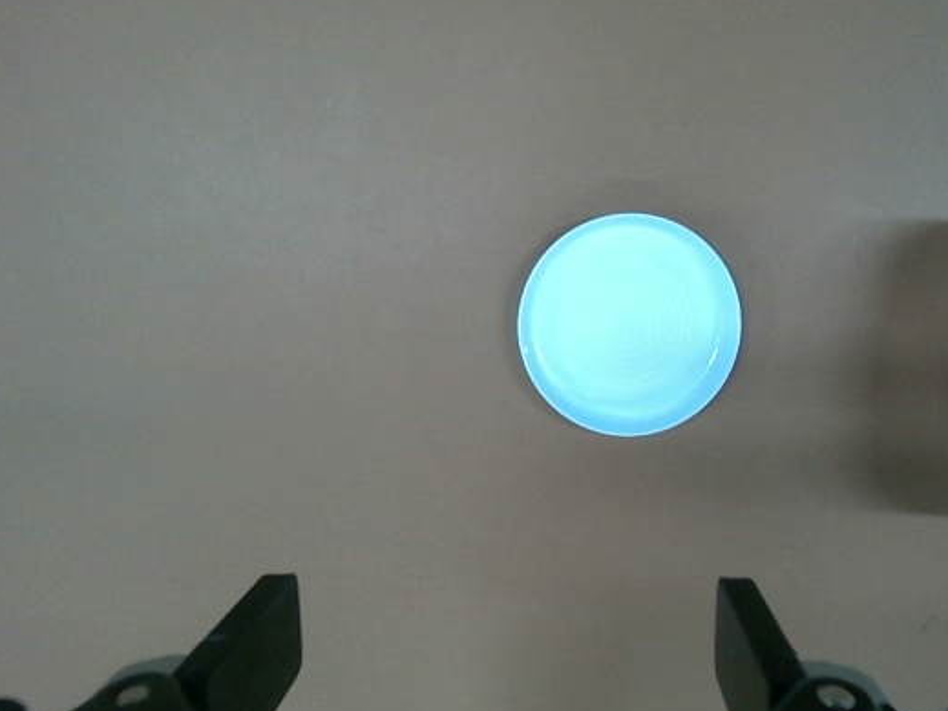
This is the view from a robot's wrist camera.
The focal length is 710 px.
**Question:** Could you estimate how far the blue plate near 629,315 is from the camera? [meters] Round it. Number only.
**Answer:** 0.60

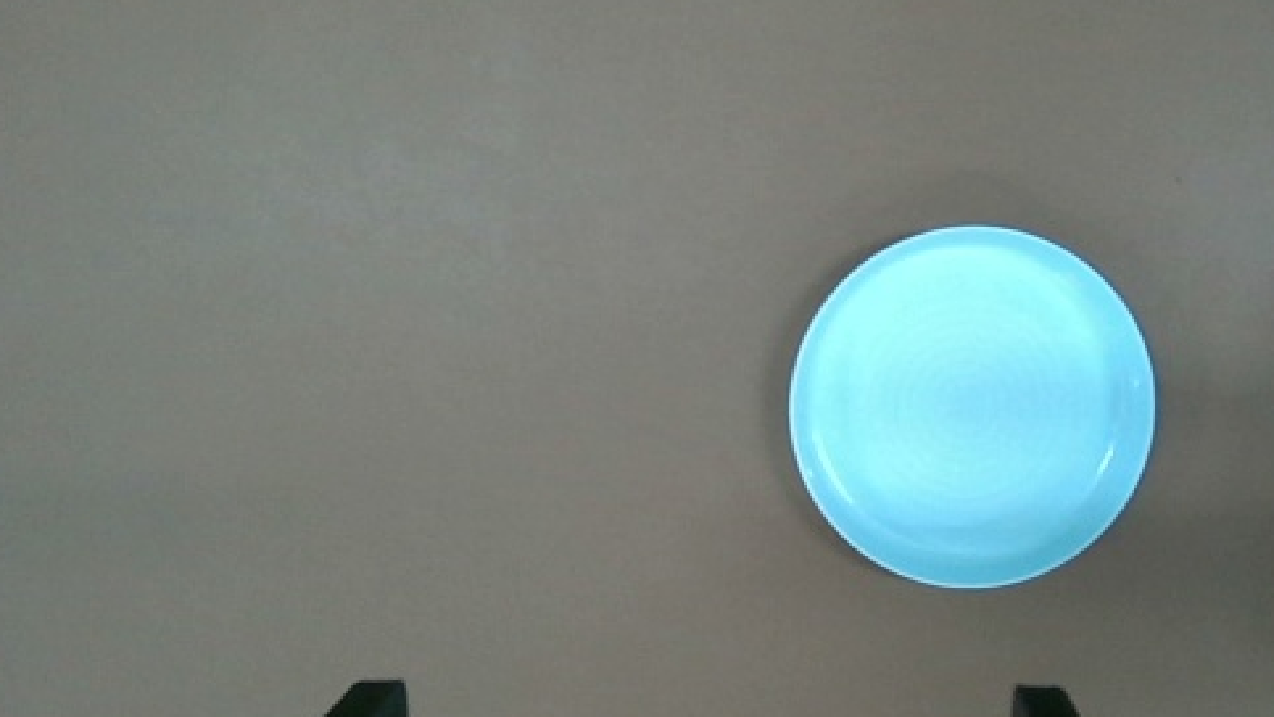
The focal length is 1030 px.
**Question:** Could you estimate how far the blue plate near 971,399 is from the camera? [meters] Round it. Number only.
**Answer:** 0.54

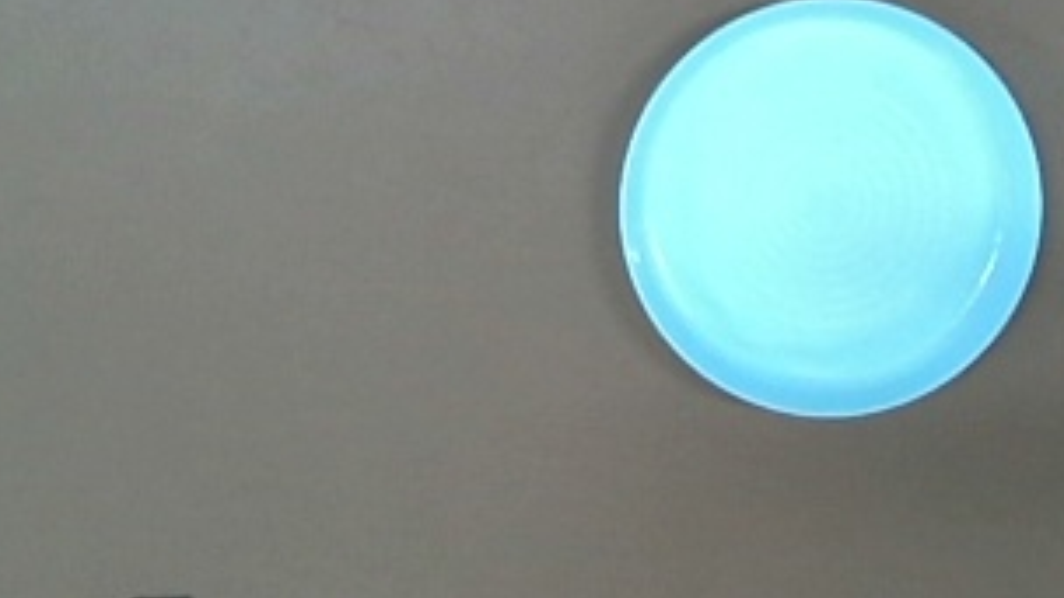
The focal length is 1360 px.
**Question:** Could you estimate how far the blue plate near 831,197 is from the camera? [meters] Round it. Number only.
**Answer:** 0.61

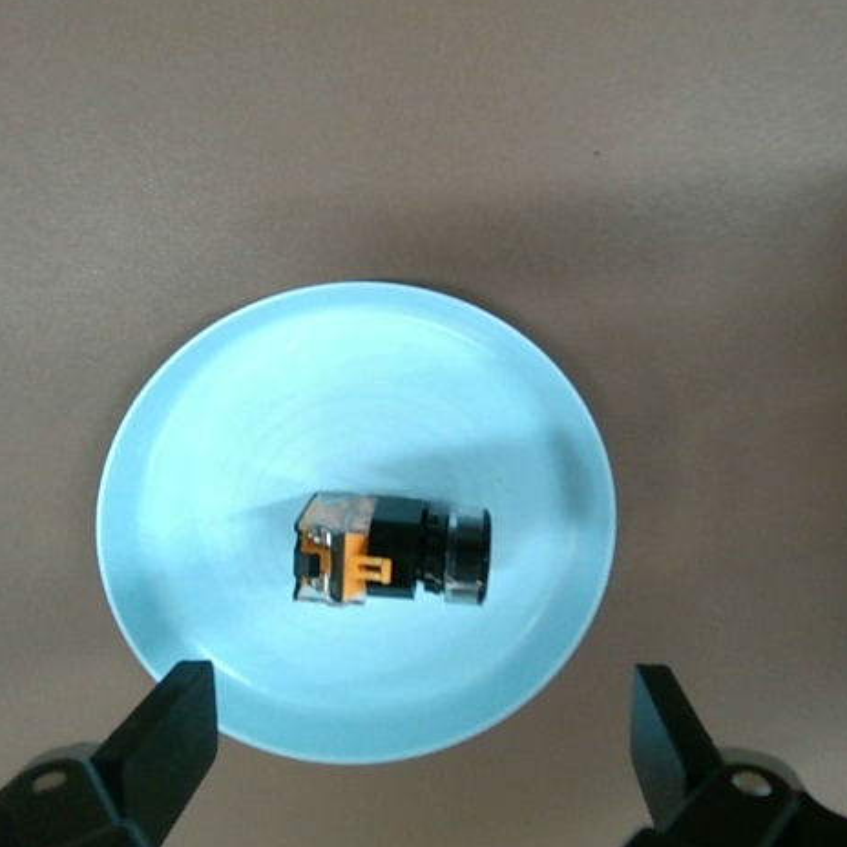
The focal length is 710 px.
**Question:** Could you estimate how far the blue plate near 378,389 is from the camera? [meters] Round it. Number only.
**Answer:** 0.26

